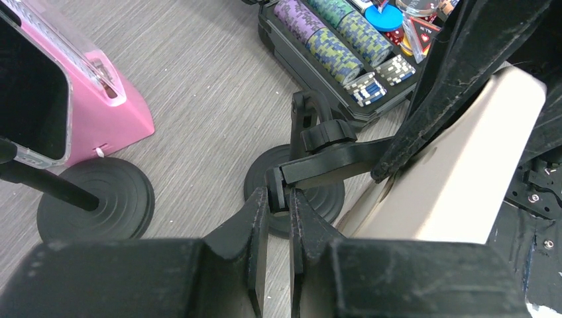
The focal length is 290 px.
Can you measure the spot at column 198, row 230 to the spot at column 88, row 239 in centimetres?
10.6 cm
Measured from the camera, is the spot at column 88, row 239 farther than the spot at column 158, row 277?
yep
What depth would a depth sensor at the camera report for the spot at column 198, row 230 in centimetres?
31.1 cm
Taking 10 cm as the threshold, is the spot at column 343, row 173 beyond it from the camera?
yep
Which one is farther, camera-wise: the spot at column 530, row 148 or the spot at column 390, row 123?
the spot at column 390, row 123
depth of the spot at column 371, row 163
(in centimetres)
14.2 cm
